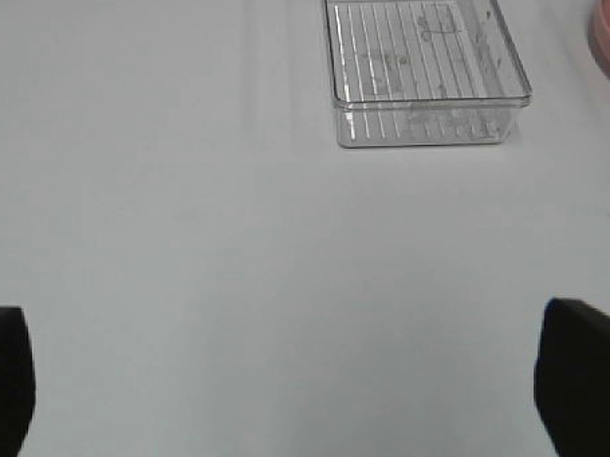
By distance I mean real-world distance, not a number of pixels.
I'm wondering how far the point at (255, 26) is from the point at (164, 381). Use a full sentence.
The distance of the point at (164, 381) from the point at (255, 26) is about 0.32 m.
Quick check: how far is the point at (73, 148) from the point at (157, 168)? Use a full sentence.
Measured in 3D, the distance from the point at (73, 148) to the point at (157, 168) is 0.06 m.
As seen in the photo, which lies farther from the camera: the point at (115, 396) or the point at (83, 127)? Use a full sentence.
Comparing how far the point at (115, 396) and the point at (83, 127) are from the camera, the farther is the point at (83, 127).
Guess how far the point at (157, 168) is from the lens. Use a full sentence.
From the lens, the point at (157, 168) is about 0.46 m away.
